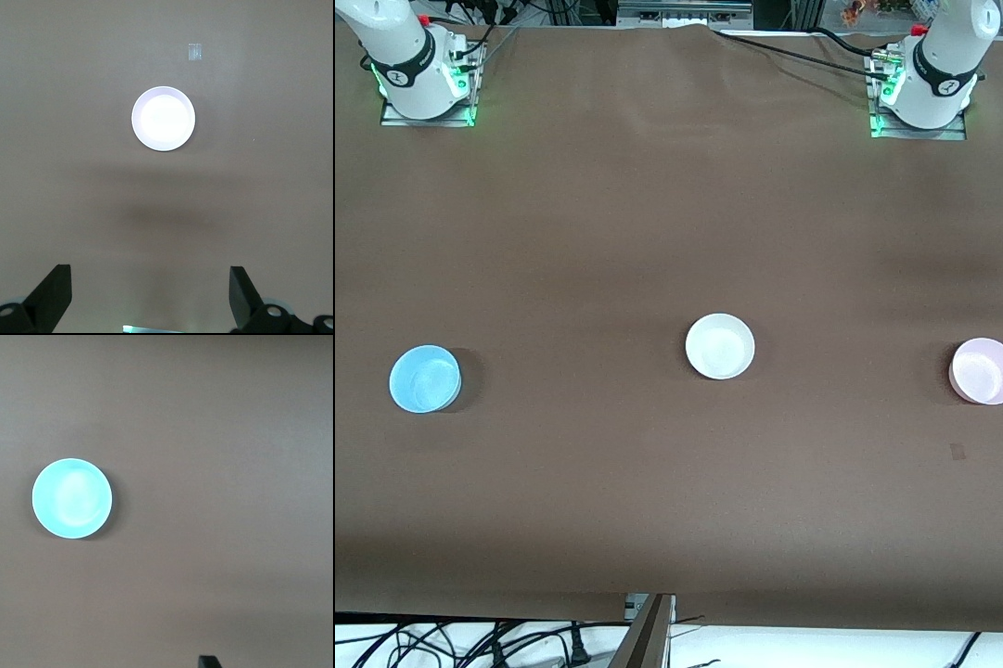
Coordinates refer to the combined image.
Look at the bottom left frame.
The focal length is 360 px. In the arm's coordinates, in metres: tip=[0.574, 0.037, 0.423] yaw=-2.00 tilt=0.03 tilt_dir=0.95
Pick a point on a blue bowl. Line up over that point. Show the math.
Blue bowl: at (73, 498)
Spot straight below the gripper: (119, 541)
Error right in the image ≈ -0.073 m
Error up in the image ≈ 0.072 m
Image right, in the arm's axes = (cos(yaw), sin(yaw)) = (cos(-2.00), sin(-2.00)) = (-0.416, -0.909)
Image up, in the arm's axes = (-sin(yaw), cos(yaw)) = (0.909, -0.416)
Move = error right × image right + error up × image up = -0.073 × (-0.416, -0.909) + 0.072 × (0.909, -0.416) = (0.096, 0.036) m
New position = tip + move = (0.574, 0.037) + (0.096, 0.036) = (0.670, 0.073) m
Length of the move = √(0.096² + 0.036²) = 0.103 m
Already lined up (within 0.02 m)? 0.103 ≥ 0.02, so no
